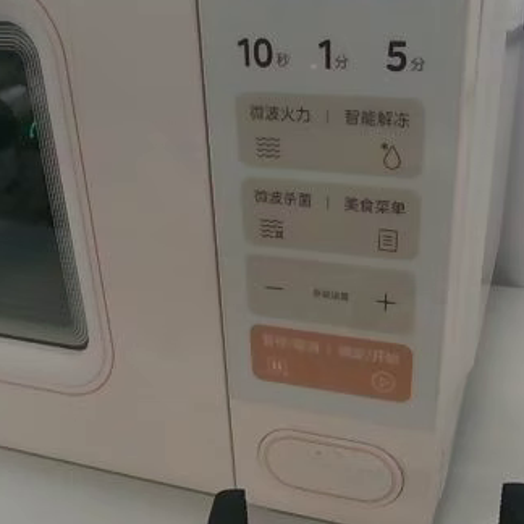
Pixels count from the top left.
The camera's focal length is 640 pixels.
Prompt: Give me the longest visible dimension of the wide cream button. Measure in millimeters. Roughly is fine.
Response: Roughly 58 millimeters.

